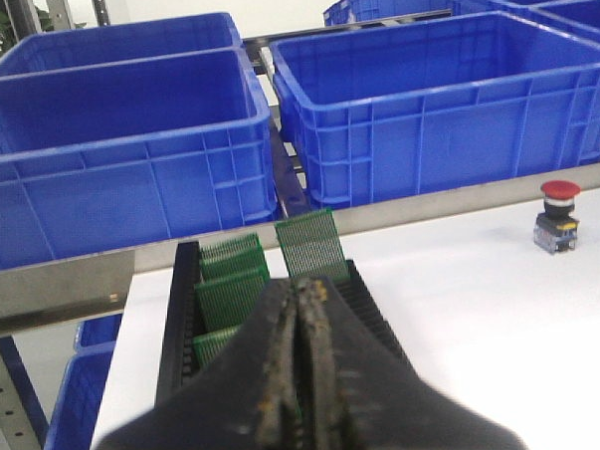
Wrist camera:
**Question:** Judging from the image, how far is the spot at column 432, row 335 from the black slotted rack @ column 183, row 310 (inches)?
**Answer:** approx. 9.1 in

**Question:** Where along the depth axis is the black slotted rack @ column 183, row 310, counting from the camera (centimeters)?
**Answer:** approx. 38.0 cm

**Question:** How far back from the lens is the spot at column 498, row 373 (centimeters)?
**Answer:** approx. 41.2 cm

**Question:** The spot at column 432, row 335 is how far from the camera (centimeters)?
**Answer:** approx. 46.2 cm

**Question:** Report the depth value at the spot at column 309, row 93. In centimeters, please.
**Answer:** approx. 85.2 cm

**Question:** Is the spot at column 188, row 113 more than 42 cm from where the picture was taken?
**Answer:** yes

